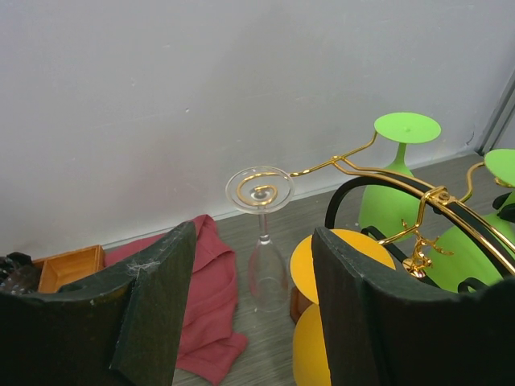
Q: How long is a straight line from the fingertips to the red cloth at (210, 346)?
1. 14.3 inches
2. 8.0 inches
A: 1. 14.3 inches
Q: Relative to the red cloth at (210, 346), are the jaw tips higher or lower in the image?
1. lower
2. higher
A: 2. higher
